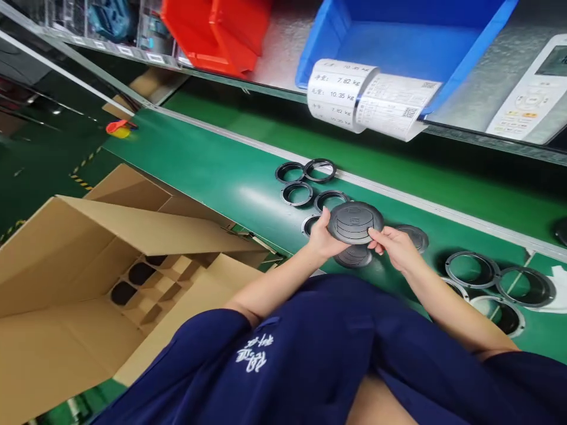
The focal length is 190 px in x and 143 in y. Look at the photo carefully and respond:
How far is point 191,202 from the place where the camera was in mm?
1080

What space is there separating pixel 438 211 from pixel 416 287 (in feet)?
1.281

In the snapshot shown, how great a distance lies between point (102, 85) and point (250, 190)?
110.2cm

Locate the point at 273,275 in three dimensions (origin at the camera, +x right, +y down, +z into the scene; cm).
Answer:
(-1.7, 16.1, 37.8)

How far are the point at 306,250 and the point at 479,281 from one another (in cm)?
49.5

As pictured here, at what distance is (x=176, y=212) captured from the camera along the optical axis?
43.73 inches

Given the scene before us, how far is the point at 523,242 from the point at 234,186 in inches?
40.20

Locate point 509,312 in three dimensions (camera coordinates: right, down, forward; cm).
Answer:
(56.7, 33.6, 38.8)

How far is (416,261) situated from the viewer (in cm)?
30.6

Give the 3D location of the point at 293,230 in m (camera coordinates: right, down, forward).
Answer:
(0.041, 0.087, 0.681)

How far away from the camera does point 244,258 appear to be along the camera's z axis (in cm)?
101.7

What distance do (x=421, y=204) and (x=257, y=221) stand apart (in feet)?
1.963

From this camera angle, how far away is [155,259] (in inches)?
39.38

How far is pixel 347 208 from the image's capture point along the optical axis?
0.378m

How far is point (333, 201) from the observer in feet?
2.046

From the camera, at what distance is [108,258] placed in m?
0.986

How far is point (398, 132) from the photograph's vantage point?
0.264 meters
